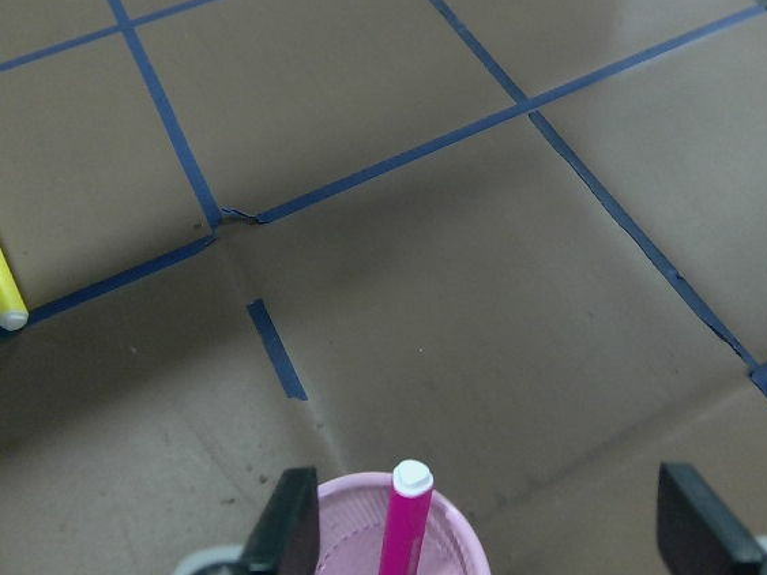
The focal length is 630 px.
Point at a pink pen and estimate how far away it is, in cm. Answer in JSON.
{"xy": [413, 480], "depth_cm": 22.8}
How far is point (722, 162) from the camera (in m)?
0.45
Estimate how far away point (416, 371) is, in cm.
36.7
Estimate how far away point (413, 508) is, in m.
0.23
